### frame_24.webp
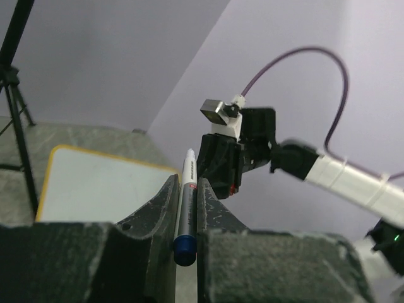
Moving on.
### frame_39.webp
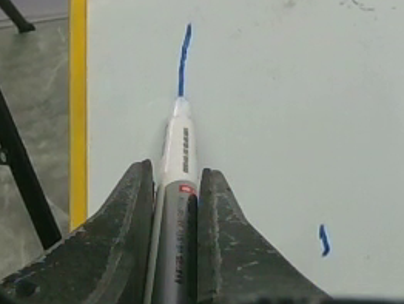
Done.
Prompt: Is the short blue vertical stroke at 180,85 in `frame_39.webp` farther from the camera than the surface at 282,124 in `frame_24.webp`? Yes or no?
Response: No.

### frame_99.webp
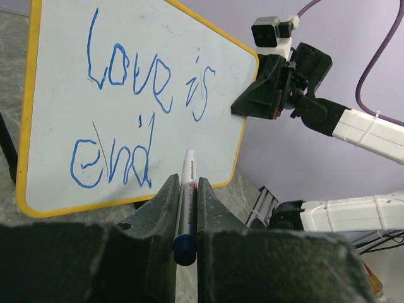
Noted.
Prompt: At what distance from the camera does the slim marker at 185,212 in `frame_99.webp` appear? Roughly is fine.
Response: About 109 mm.

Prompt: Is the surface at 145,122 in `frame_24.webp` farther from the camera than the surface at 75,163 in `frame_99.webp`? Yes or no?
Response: Yes.

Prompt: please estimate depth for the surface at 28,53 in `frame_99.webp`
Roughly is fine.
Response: About 170 mm.

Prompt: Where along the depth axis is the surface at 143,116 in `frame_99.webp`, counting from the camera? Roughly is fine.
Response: About 254 mm.

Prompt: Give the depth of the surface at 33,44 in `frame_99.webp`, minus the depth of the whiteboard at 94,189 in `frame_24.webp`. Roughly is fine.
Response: -311 mm.

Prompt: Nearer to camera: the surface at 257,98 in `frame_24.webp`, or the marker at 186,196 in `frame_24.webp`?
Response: The marker at 186,196 in `frame_24.webp`.

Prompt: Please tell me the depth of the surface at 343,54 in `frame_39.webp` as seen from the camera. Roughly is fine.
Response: About 241 mm.

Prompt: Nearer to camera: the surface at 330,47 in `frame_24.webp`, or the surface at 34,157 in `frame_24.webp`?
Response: The surface at 34,157 in `frame_24.webp`.

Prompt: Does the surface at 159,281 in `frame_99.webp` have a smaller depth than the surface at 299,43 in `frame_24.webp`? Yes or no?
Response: Yes.

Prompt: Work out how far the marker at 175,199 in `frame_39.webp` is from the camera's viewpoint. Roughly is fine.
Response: About 121 mm.

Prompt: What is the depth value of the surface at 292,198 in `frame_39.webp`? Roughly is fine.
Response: About 239 mm.

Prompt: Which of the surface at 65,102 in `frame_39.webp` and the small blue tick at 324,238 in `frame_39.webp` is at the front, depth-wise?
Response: The small blue tick at 324,238 in `frame_39.webp`.

